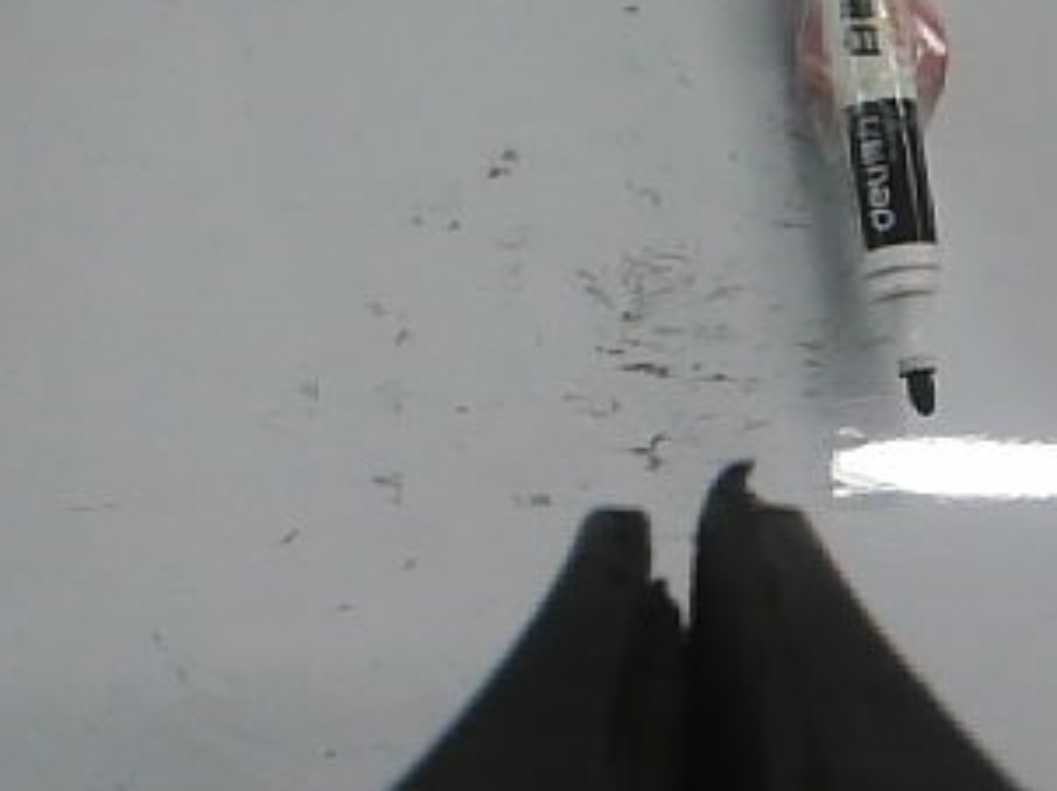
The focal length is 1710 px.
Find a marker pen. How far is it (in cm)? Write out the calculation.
Pixel: (876, 54)
Edges: (804, 80), (947, 46)
Size in pixels = √((947 - 804)² + (80 - 46)²) = 147 px
Actual size ≈ 3.0 cm
Distance from the camera = focal length · actual size / size in pixels = 1710 · 3.0 / 147 = 34.9 cm
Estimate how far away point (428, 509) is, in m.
0.333
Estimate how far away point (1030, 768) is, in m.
0.321
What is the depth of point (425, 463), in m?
0.335
